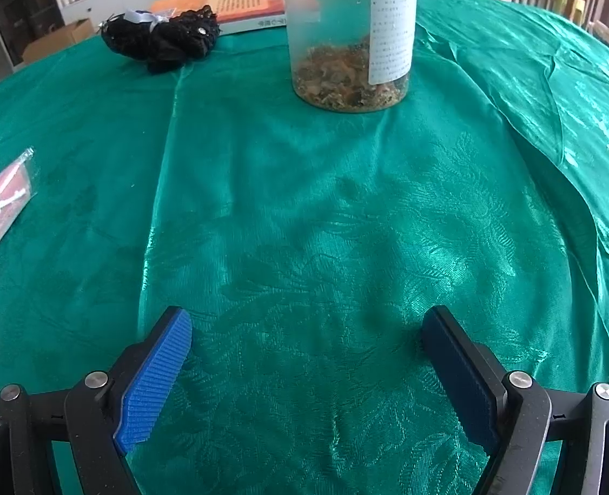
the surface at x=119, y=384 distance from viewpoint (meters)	0.070
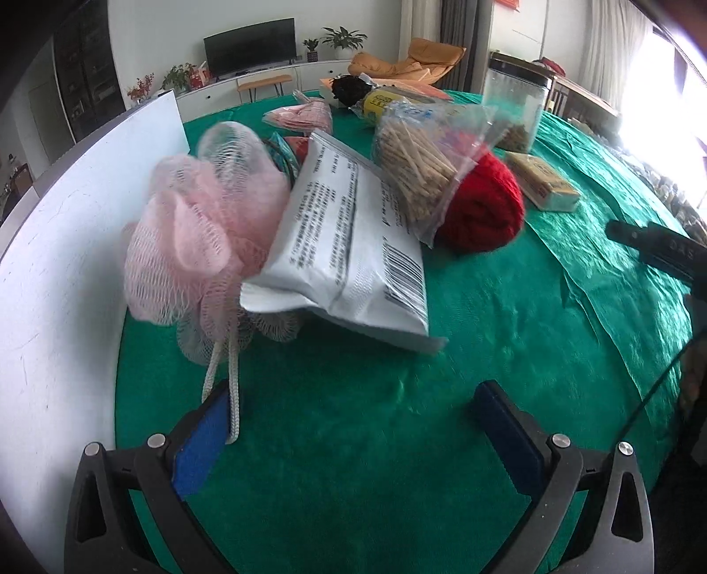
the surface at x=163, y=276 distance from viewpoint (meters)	0.074
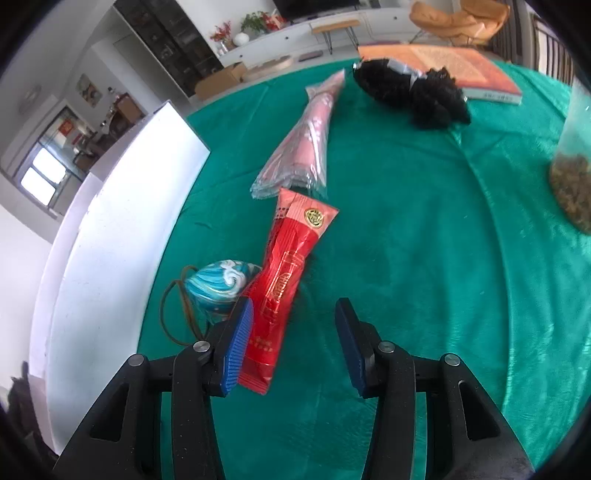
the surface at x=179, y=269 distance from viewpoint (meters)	0.195
